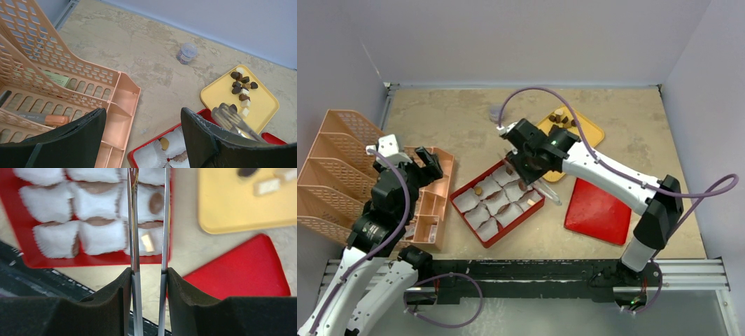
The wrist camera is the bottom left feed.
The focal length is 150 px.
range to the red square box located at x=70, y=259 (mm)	284
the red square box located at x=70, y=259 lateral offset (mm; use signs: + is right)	-151
